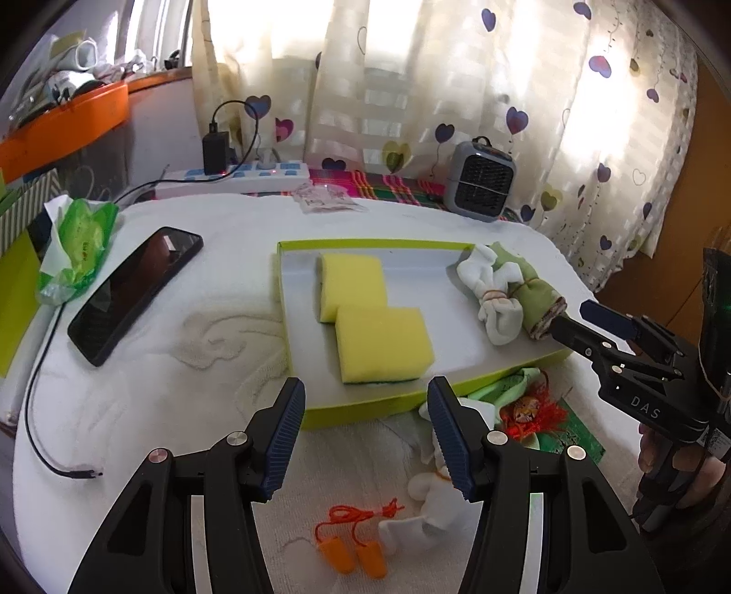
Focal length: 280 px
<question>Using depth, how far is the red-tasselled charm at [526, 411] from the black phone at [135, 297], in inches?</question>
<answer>roughly 12.7 inches</answer>
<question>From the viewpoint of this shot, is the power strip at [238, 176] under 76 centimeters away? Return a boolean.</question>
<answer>true</answer>
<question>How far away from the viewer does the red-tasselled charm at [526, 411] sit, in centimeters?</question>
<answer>roughly 16.8 centimeters</answer>
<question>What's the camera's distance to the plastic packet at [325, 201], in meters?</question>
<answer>roughly 0.341 meters</answer>
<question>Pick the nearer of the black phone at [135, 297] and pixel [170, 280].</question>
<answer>the black phone at [135, 297]</answer>
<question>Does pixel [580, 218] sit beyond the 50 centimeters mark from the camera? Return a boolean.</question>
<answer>true</answer>
